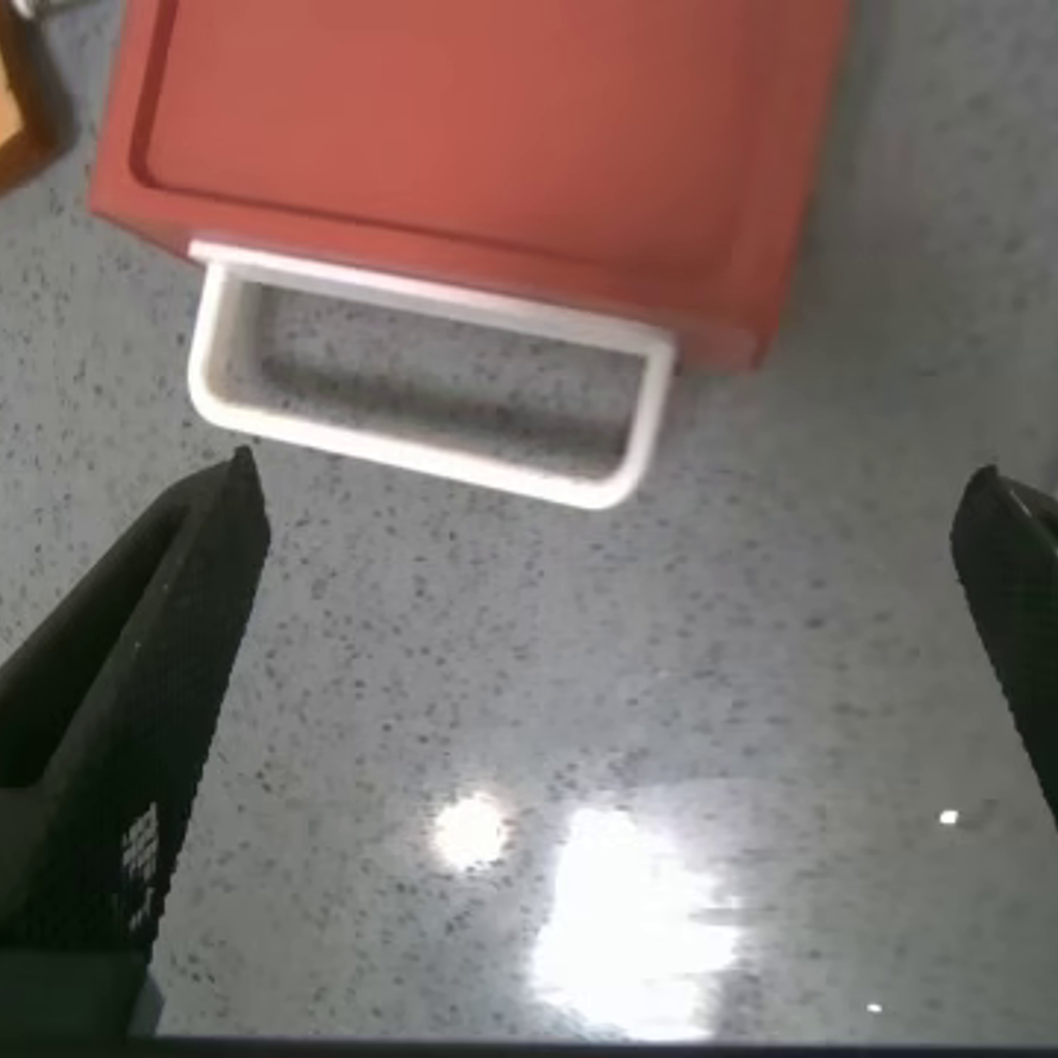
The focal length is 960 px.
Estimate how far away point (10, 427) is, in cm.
36.0
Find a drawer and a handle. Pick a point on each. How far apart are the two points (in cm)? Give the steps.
Drawer: pixel (486, 133), depth ≈ 25.1 cm
Handle: pixel (433, 456), depth ≈ 28.5 cm
Offset across the image ≈ 8.4 cm
Depth offset = 28.5 - 25.1 = 3.4 cm
Distance = sqrt(offset across the image^2 + depth offset^2) = sqrt(8.4^2 + 3.4^2) = 9.1 cm
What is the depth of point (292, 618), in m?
0.341
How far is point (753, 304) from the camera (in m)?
0.236
